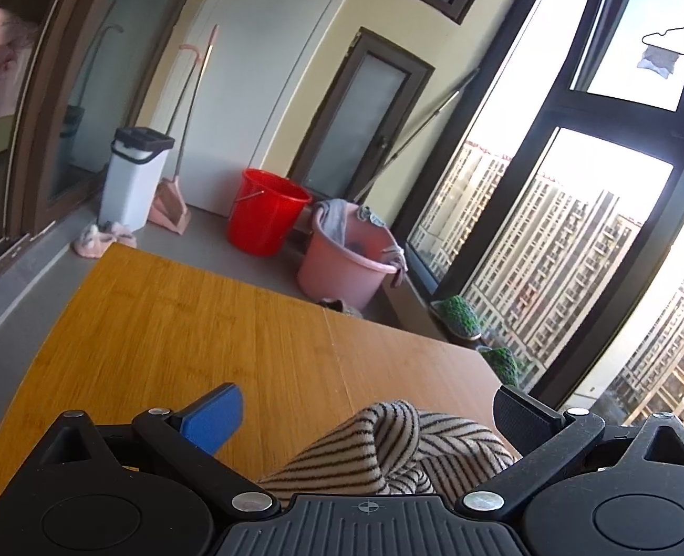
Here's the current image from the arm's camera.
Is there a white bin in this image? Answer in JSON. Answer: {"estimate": true}
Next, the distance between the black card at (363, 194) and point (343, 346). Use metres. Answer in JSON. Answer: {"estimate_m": null}
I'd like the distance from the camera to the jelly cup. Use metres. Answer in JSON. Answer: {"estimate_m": null}
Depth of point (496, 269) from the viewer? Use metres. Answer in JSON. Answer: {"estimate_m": 1.4}
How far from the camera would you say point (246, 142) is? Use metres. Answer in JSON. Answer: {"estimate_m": 1.8}
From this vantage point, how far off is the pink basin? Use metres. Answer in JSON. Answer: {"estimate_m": 1.5}
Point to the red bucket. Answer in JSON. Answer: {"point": [266, 219]}
